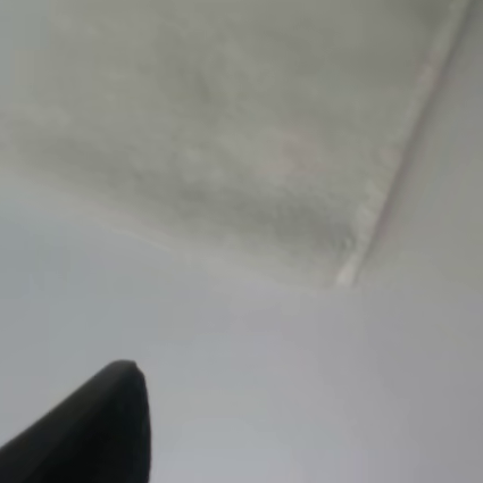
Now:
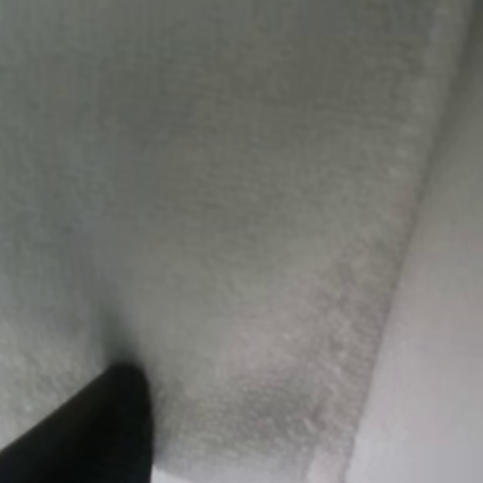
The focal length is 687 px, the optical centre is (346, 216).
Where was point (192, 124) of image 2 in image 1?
[330, 58]
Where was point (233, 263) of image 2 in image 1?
[331, 134]
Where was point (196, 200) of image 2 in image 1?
[321, 97]
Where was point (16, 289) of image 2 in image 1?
[217, 129]
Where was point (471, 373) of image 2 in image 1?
[441, 219]
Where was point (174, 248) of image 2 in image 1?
[304, 121]
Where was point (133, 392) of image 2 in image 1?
on the gripper
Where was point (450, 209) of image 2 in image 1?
[446, 123]
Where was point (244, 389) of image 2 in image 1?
[320, 209]
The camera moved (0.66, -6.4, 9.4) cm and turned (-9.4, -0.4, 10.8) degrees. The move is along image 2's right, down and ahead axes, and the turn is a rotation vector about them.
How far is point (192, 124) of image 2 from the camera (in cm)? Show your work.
Same point in image 1: (330, 58)
Lens distortion: small
Corrected for the turn = (330, 58) rotated by (9.4, 0.4, -10.8) degrees = (292, -60)
Disparity in y = -60 - 124 = -184 px
Pixels from centre = -60 - 216 = -276 px
Depth = (focal length × move down - pixels from centre × move ahead) / disparity = (687 × (-6.4) - (-276) × 9.4) / (-184) = (-4396.8 - (-2594.4)) / (-184) = -1802.4 / (-184) = 9.8 cm
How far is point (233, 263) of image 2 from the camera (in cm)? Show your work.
Same point in image 1: (331, 134)
Lens distortion: small
Corrected for the turn = (331, 134) rotated by (9.4, 0.4, -10.8) degrees = (309, 21)
Disparity in y = 21 - 263 = -242 px
Pixels from centre = 21 - 216 = -195 px
Depth = (focal length × move down - pixels from centre × move ahead) / disparity = (687 × (-6.4) - (-195) × 9.4) / (-242) = (-4396.8 - (-1833)) / (-242) = -2563.8 / (-242) = 10.6 cm
